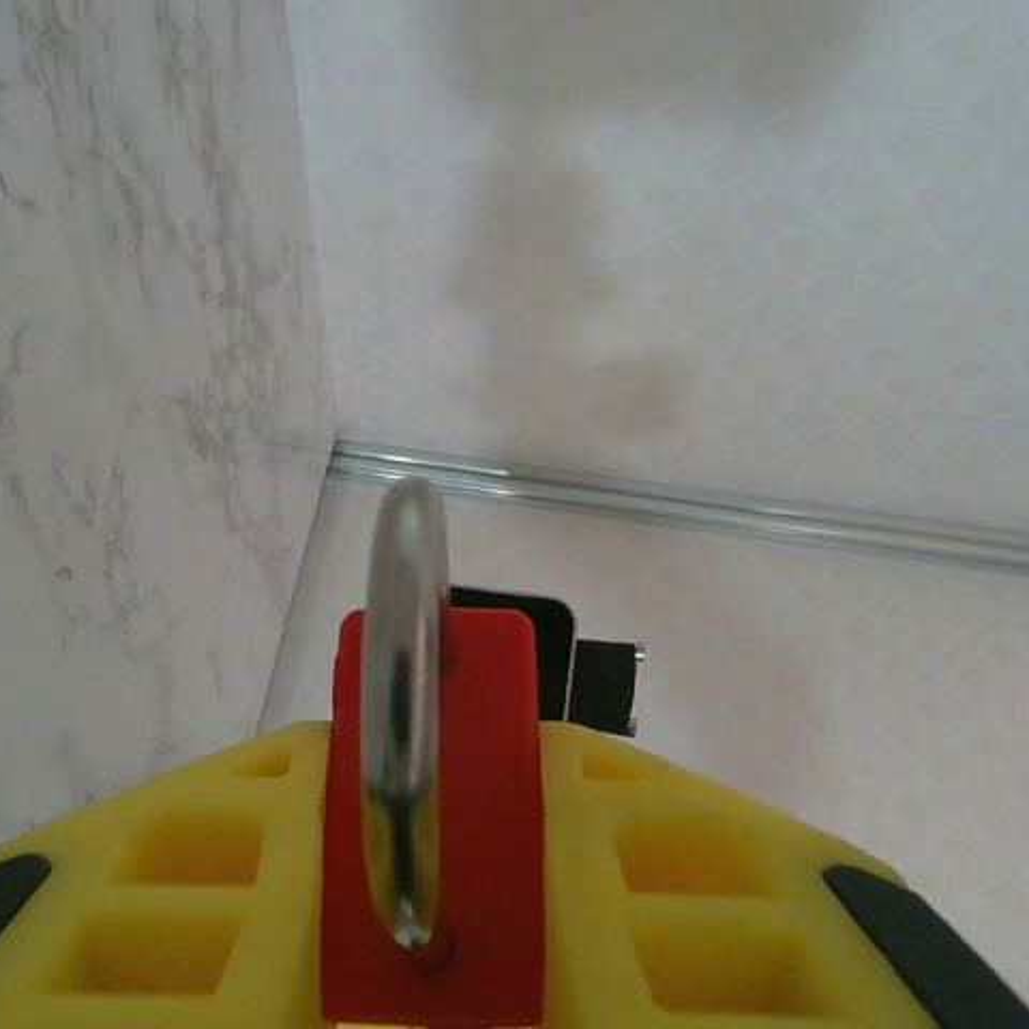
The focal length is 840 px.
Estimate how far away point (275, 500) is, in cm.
69.4
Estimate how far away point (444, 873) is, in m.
0.07
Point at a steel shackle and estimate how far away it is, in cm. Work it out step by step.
Position in the image: (408, 646)
Endpoints: (395, 939), (408, 478)
Size in the image = √((408 - 395)² + (939 - 478)²) = 461 px
Physical size ≈ 3.8 cm
Depth = focal length × physical size / size in the image = 840 × 3.8 / 461 = 6.9 cm
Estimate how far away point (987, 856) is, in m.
0.75
